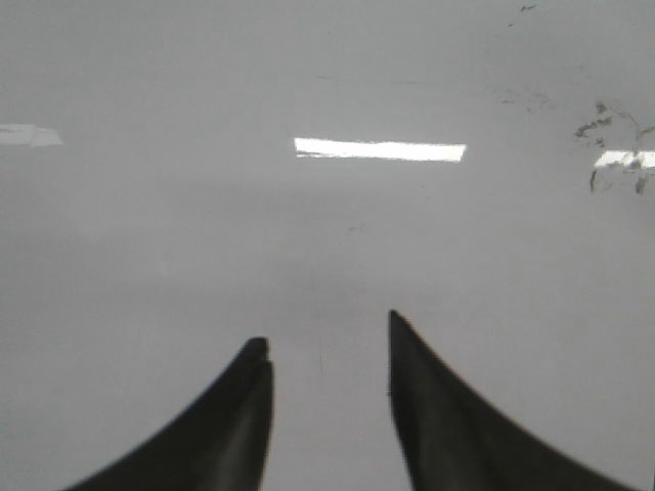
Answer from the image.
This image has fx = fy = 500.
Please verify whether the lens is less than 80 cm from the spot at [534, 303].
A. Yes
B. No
A
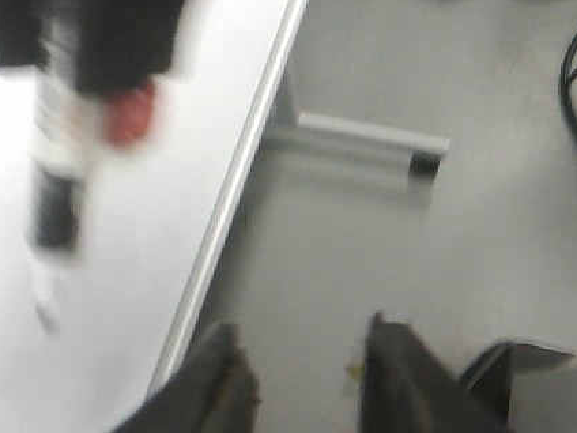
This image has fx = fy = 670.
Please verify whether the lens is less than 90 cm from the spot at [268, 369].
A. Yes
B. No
B
